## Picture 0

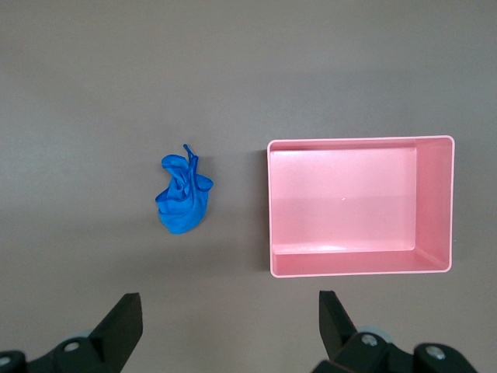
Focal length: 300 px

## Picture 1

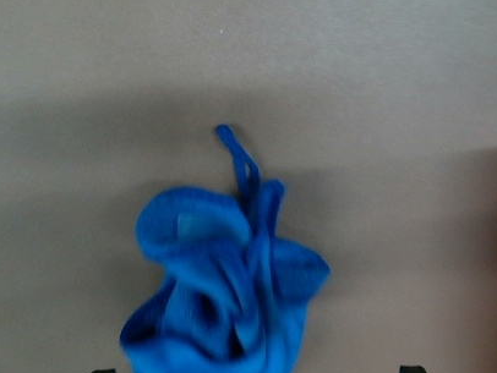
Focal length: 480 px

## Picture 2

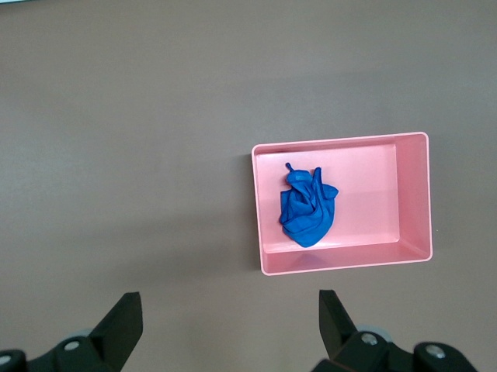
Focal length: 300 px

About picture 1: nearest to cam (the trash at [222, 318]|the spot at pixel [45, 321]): trash at [222, 318]
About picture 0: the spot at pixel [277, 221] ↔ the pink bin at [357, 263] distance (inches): 6.8
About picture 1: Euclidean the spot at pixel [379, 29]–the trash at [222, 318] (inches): 6.3
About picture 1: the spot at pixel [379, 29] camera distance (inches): 9.2
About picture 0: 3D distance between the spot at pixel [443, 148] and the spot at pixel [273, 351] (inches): 20.8
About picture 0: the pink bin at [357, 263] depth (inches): 22.6
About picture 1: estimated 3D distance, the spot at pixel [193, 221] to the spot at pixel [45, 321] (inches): 5.0
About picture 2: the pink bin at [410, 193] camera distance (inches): 23.7
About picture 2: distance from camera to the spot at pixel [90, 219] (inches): 25.1
